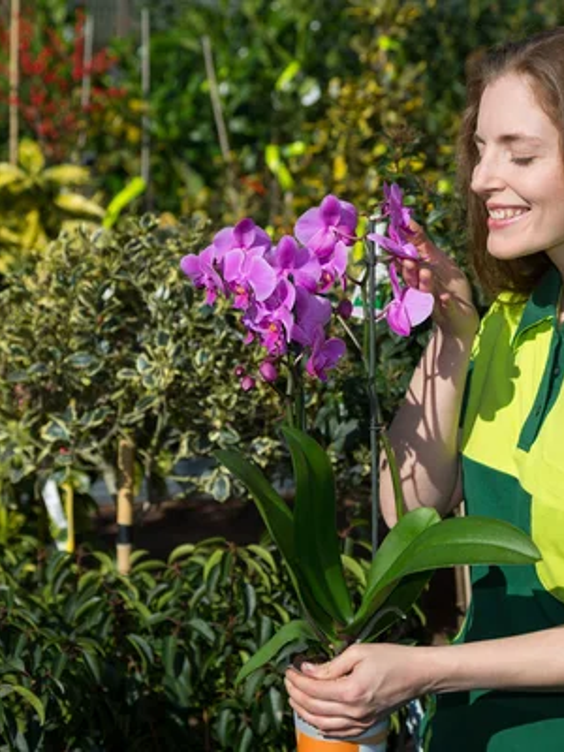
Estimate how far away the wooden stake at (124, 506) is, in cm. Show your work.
Edges: (127, 438), (122, 575)
Actual size: about 30.5 cm
Size in pixels = sqrt((127 - 122)^2 + (575 - 438)^2) = 137 px
Focal length: about 1330 px
Distance from the camera = focal length * actual size / size in pixels = 1330 * 30.5 / 137 = 296.1 cm
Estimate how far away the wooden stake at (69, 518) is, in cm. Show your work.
Edges: (68, 482), (71, 553)
Actual size: about 16.9 cm
Size in pixels = sqrt((71 - 68)^2 + (553 - 482)^2) = 71 px
Distance from the camera = focal length * actual size / size in pixels = 1330 * 16.9 / 71 = 316.6 cm
